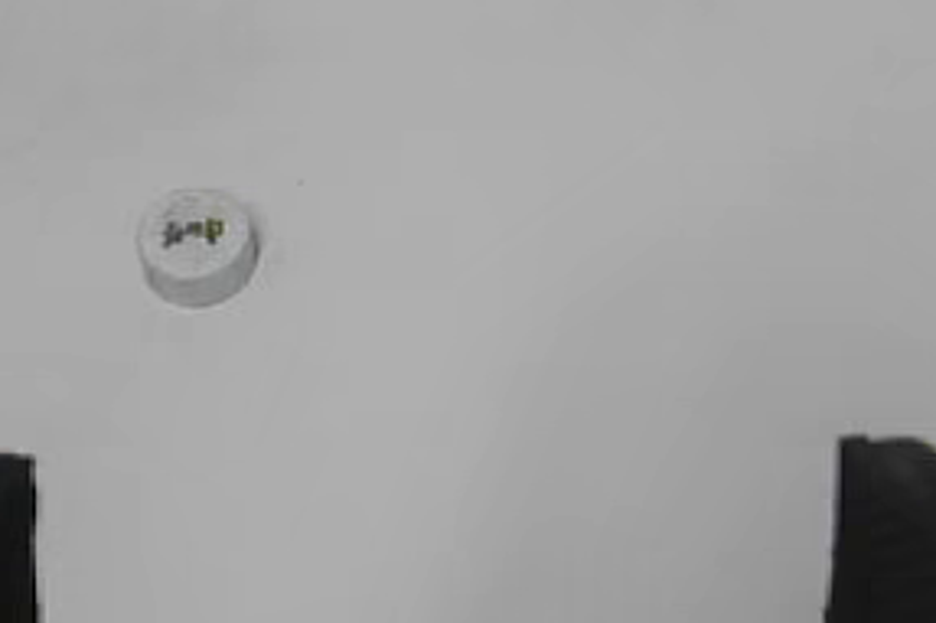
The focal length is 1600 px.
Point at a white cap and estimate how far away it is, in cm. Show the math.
Location: (197, 233)
Edge pixels: (142, 260), (257, 237)
Apparent span = sqrt((257 - 142)**2 + (260 - 237)**2) = 117 px
Real span ~ 2.9 cm
Depth = focal length * real span / apparent span = 1600 * 2.9 / 117 = 39.7 cm
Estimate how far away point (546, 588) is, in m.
0.362
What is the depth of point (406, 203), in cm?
42.5
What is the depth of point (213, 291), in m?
0.403
